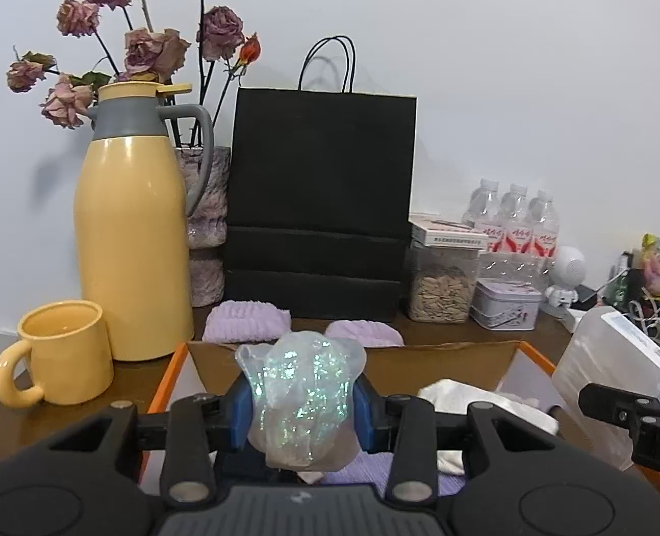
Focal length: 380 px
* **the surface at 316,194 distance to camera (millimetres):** 517
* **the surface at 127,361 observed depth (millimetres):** 381
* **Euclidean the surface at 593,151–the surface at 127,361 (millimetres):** 883
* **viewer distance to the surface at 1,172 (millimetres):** 567
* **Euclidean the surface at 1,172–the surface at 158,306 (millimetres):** 601
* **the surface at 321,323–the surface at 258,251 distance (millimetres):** 137
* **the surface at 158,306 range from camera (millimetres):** 389
